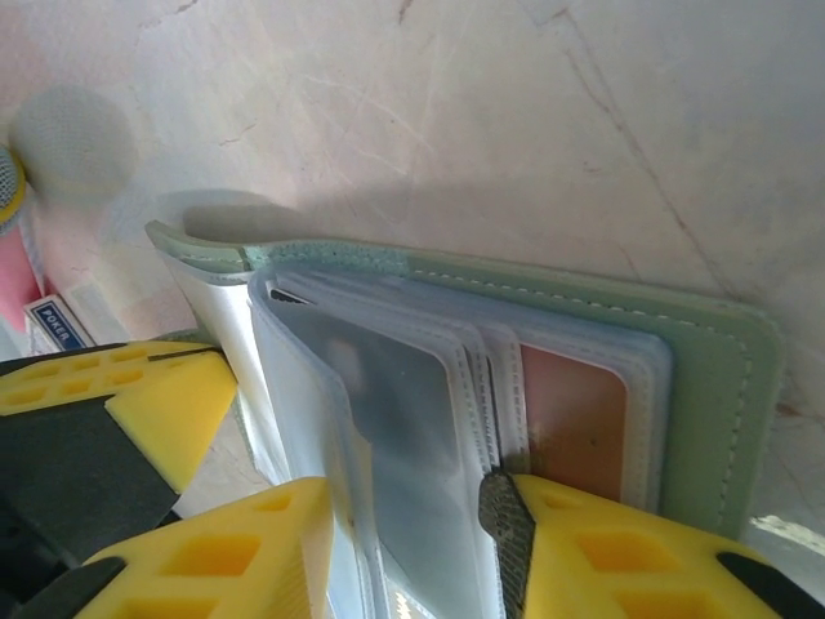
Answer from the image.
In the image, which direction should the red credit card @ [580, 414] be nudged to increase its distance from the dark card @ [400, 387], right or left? right
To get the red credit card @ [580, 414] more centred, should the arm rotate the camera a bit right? yes
